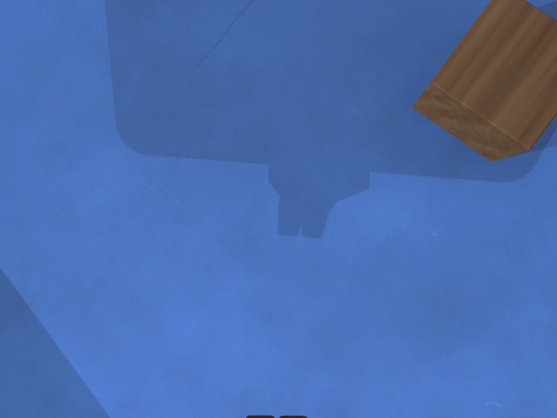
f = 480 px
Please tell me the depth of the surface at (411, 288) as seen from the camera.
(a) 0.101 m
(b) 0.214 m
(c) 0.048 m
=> (b) 0.214 m
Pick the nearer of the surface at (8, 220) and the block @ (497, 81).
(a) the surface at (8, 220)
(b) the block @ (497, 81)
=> (b) the block @ (497, 81)
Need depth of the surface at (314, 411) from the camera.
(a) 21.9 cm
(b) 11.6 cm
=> (a) 21.9 cm
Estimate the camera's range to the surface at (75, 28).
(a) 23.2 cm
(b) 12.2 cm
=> (a) 23.2 cm
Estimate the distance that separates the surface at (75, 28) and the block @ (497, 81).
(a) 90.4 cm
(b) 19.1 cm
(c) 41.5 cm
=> (b) 19.1 cm
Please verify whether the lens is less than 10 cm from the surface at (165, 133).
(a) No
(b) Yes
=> (a) No
